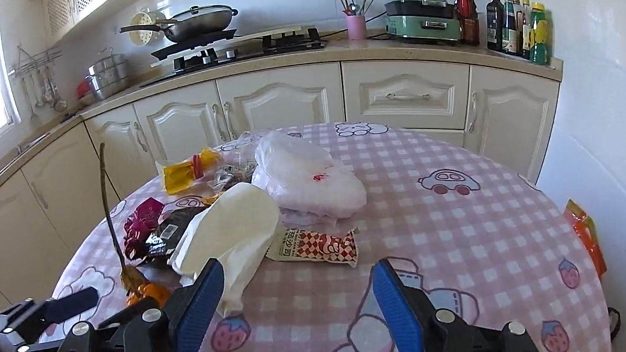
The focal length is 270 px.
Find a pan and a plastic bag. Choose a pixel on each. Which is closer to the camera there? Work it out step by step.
Pan: pixel (202, 20), depth: about 86.6 cm
Plastic bag: pixel (296, 172), depth: about 22.4 cm
Depths: 22.4 < 86.6
Closer to the camera: plastic bag
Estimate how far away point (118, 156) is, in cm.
105.9
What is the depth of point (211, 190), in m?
0.309
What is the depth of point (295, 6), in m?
1.035
